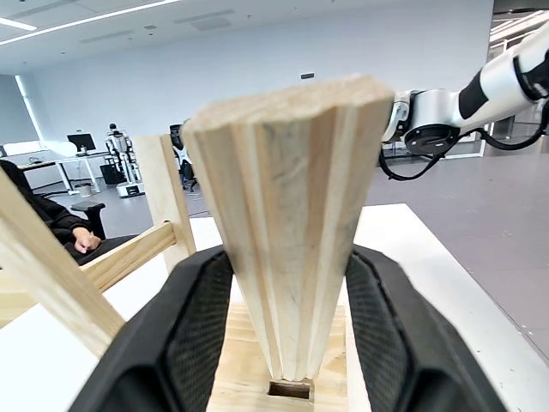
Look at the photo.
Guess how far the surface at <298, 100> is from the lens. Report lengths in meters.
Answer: Approx. 0.061 meters.
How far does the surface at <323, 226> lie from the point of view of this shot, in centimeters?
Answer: Approx. 7.4 centimeters.
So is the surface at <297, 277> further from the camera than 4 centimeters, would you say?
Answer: Yep.
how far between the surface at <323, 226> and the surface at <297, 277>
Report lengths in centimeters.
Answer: Approx. 2.3 centimeters.
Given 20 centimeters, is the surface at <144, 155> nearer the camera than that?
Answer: Nope.
